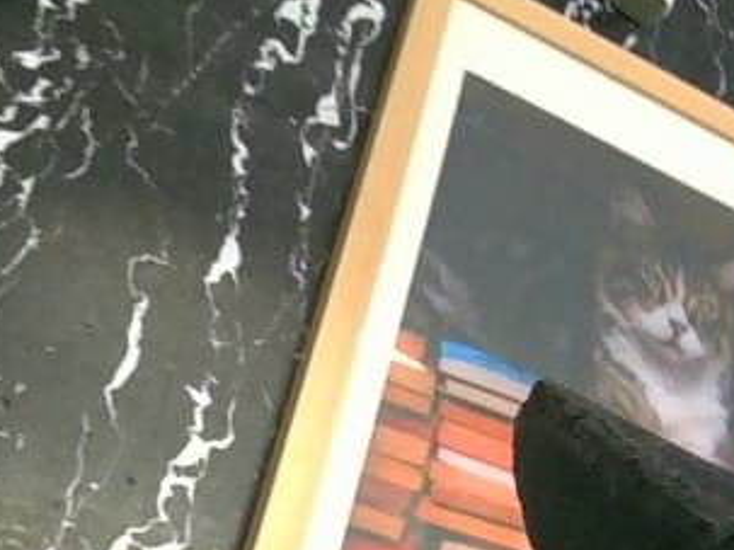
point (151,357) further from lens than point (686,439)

No

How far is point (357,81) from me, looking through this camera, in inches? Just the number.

22.8

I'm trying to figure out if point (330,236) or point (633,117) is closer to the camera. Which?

point (330,236)

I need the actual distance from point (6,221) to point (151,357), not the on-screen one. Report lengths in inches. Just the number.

3.6

